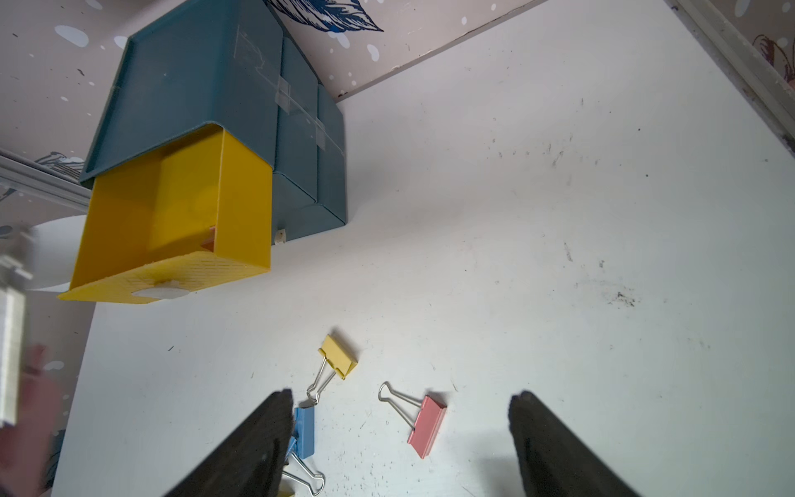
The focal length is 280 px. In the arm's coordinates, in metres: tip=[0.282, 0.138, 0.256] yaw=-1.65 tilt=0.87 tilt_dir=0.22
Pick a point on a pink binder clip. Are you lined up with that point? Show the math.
Pink binder clip: at (426, 423)
Going straight down, the gripper lands at: (473, 373)
Offset right in the image ≈ -0.052 m
Offset up in the image ≈ -0.047 m
Image right, in the arm's axes = (cos(yaw), sin(yaw)) = (cos(-1.65), sin(-1.65)) = (-0.079, -0.997)
Image up, in the arm's axes = (-sin(yaw), cos(yaw)) = (0.997, -0.079)
Move = offset right * image right + offset up * image up = -0.052 * (-0.079, -0.997) + (-0.047) * (0.997, -0.079) = (-0.043, 0.056) m
Goal = tip + move = (0.282, 0.138) + (-0.043, 0.056) = (0.239, 0.194) m
Length of the move = sqrt((-0.043)^2 + 0.056^2) = 0.071 m
Lined up (within 0.02 m)? 0.071 >= 0.02, so no
